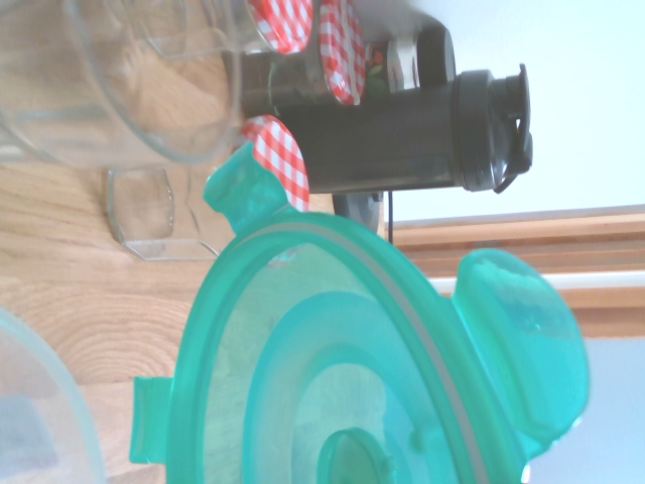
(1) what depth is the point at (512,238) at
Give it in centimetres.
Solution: Roughly 165.5 cm.
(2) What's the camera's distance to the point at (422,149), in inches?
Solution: The point at (422,149) sits about 19.1 in away.
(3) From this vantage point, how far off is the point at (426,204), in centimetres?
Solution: Roughly 102.8 cm.
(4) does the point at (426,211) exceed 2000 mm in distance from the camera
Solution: no
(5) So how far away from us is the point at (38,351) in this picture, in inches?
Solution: The depth is 12.0 in.
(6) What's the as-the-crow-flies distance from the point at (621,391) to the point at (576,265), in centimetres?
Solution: Roughly 37.3 cm.
